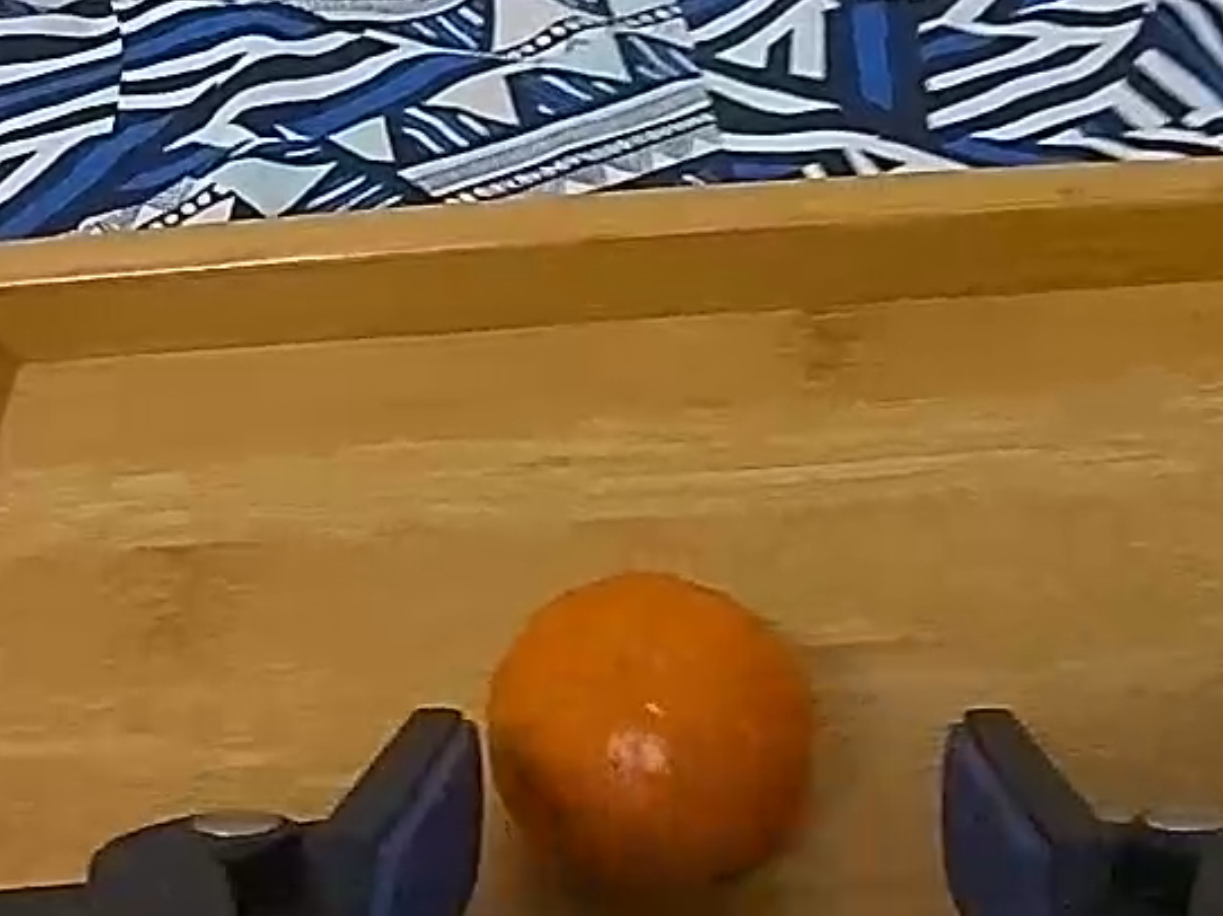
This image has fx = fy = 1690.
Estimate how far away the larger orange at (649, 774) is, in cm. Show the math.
Real span ≈ 3.4 cm
Edges: (649, 574), (649, 890)
Span in the image = 890 − 574 = 316 px
Depth = focal length × real span / span in the image = 1690 × 3.4 / 316 = 18.2 cm
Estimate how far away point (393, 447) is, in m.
0.232
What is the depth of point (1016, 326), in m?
0.249
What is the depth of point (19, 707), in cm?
19.8
